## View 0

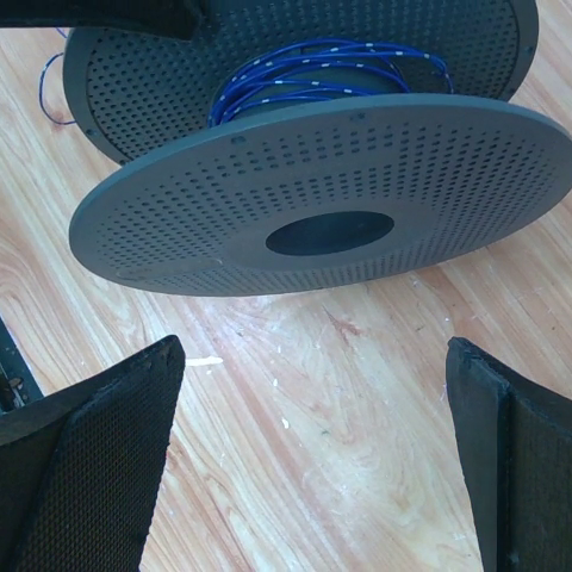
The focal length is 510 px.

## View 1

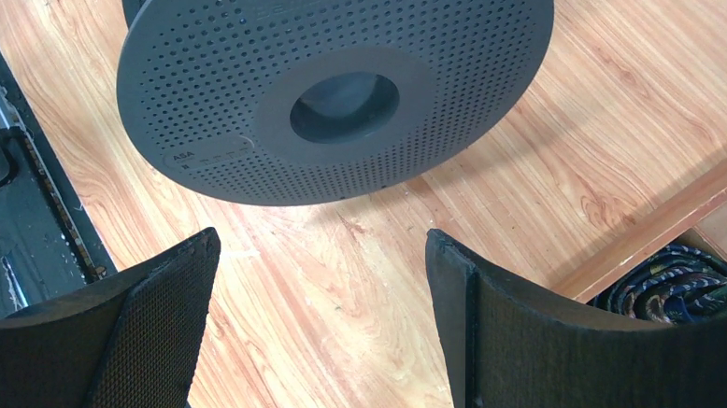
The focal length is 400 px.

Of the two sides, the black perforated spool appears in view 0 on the right.
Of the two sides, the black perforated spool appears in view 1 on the left.
